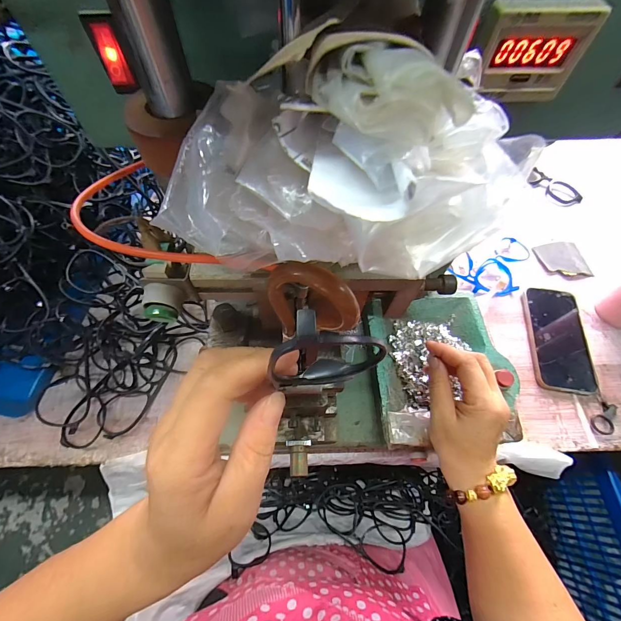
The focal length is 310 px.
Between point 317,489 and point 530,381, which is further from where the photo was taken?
point 317,489

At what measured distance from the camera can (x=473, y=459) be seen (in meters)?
0.281

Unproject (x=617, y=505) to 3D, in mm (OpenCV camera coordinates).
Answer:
(650, 414, 664)

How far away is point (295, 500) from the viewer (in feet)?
1.622

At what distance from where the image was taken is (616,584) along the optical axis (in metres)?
0.668

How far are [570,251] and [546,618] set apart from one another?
0.527 meters

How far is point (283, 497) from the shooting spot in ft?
1.627

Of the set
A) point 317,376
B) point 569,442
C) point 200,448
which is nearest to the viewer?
point 200,448

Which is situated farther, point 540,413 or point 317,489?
point 317,489

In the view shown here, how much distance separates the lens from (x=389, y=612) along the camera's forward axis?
271mm

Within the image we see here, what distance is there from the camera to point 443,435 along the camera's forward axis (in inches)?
11.64

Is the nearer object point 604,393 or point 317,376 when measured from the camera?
point 317,376

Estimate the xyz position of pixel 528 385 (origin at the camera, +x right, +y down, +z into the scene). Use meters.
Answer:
(0.305, 0.106, 0.437)

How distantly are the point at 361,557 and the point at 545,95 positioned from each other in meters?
0.500

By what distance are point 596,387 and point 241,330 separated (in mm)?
489

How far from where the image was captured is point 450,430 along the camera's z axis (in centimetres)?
29.0

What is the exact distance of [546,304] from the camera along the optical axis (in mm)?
479

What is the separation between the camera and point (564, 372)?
0.441 m

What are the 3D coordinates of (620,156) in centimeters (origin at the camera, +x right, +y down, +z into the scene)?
(87.8, -43.6, 89.5)

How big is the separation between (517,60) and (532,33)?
10 mm

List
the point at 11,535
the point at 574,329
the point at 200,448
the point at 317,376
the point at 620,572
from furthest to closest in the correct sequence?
the point at 11,535 → the point at 620,572 → the point at 574,329 → the point at 317,376 → the point at 200,448

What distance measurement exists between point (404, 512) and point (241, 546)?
0.830 feet

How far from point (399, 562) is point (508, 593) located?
199 mm
